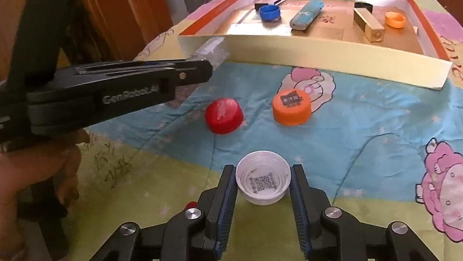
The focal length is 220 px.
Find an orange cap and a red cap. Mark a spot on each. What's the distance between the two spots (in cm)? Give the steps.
Orange cap: pixel (292, 106), depth ≈ 16.0 cm
Red cap: pixel (224, 115), depth ≈ 16.7 cm
Gap in the image plane ≈ 5.2 cm
Depth gap = 16.7 - 16.0 = 0.7 cm
Total distance = √(gap in the image plane² + depth gap²) = √(5.2² + 0.7²) = 5.2 cm
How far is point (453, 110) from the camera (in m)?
0.140
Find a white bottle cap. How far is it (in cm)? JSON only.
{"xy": [263, 182], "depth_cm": 11.5}
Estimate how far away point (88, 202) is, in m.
0.133
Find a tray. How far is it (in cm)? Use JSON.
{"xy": [305, 52], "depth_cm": 19.8}
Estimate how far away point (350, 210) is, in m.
0.112
